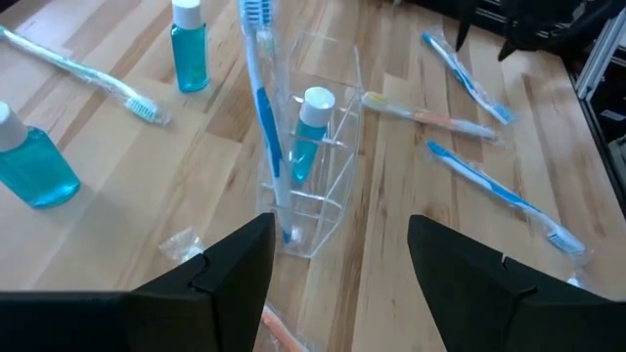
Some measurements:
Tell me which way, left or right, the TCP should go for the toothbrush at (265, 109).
Left
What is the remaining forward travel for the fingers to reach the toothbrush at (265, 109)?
~10.6 cm
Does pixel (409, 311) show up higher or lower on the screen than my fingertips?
Lower
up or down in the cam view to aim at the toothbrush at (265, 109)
Up
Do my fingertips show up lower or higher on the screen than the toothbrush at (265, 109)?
Lower
